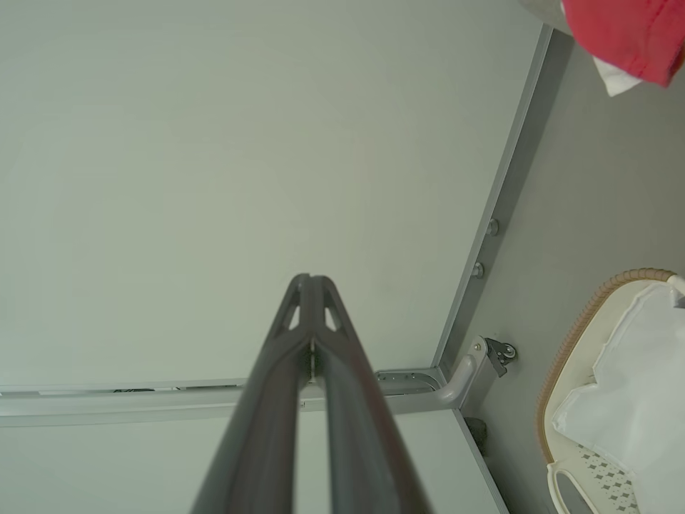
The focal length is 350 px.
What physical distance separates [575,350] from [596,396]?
0.07 metres

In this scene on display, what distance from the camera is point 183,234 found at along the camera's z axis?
62.8cm

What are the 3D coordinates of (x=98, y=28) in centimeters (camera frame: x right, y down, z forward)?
(-33.7, -31.8, 43.7)

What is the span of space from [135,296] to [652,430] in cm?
82.5

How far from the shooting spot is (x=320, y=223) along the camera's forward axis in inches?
27.07

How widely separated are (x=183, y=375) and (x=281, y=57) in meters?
0.72

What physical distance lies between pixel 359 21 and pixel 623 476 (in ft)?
2.30

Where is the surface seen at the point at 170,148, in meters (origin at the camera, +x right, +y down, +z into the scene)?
(-0.282, -0.178, 0.545)

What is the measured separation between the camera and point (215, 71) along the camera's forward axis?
20.02 inches

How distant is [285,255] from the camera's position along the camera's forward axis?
0.71 meters

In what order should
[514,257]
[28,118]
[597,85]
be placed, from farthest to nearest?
[514,257]
[597,85]
[28,118]

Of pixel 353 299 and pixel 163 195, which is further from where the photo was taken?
pixel 353 299

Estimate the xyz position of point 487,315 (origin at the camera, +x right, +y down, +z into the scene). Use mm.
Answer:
(338, 137, 867)

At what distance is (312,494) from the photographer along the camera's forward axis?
66.1 centimetres

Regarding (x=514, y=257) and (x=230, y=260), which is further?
(x=514, y=257)

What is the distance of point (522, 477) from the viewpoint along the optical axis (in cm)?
75.1

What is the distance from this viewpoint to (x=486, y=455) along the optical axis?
864 millimetres

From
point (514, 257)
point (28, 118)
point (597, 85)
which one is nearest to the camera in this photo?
point (28, 118)

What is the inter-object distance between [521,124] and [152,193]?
66.0cm

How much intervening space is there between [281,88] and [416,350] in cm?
70.6

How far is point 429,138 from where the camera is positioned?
25.05 inches

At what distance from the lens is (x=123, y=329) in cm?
70.3

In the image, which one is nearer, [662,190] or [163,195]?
[662,190]
